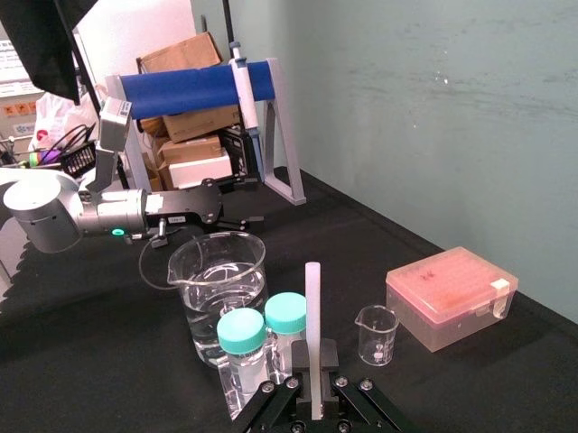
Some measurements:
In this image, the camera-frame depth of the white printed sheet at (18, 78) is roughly 1.701 metres.
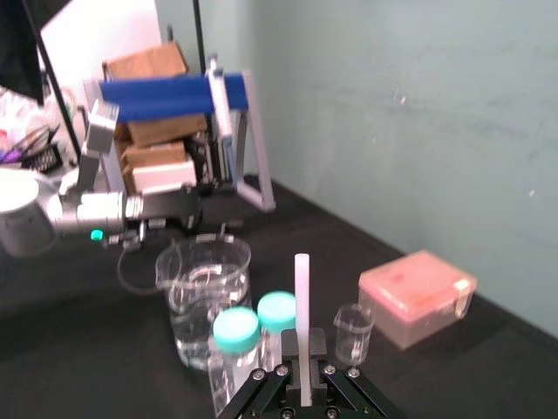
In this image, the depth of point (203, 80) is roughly 0.632 metres.
